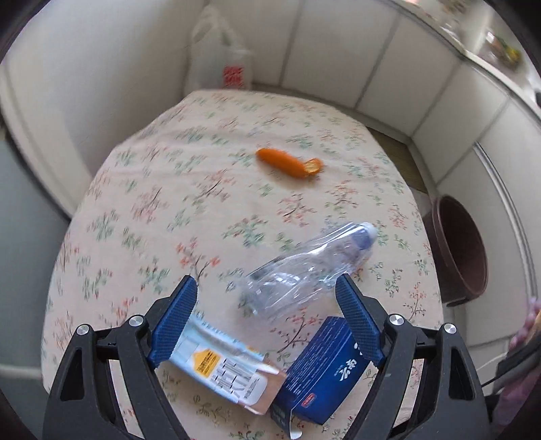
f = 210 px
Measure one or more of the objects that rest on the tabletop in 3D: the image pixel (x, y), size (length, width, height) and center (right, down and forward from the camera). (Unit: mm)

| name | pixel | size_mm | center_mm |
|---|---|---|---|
| orange carrot | [281, 160] | [106, 41, 23] | [30, -87, 319] |

